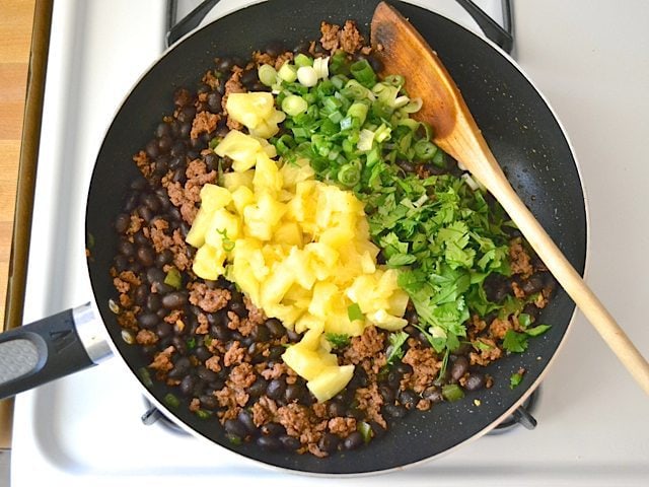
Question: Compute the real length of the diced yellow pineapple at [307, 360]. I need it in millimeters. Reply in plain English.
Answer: Around 33 mm, longest side.

